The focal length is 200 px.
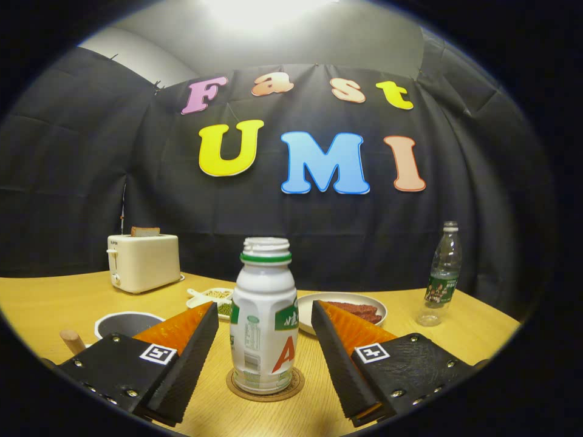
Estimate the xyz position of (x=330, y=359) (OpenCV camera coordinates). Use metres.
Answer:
(0.026, 0.090, 0.083)

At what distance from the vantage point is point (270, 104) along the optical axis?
692 mm

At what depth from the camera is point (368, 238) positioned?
62.8 cm

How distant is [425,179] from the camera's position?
0.613 m

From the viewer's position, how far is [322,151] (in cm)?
65.7

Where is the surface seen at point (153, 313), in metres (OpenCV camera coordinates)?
(-0.271, 0.220, 0.284)

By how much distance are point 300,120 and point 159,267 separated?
738mm

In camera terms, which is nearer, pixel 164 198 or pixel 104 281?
pixel 104 281

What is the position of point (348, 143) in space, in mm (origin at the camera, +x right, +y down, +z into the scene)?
(211, -306, 647)

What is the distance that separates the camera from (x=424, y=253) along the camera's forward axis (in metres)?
0.600

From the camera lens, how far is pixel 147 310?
0.290 m

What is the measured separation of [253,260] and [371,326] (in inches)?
3.52

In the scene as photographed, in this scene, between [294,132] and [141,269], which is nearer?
[141,269]

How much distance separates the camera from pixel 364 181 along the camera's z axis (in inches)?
25.08

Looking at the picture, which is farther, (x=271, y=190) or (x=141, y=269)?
(x=271, y=190)

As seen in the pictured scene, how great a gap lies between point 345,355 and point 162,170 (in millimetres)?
941

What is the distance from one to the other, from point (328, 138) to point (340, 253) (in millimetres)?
460

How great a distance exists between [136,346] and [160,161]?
934 millimetres

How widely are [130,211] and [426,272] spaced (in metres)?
1.267

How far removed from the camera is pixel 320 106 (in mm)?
664

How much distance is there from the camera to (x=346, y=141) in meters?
0.649
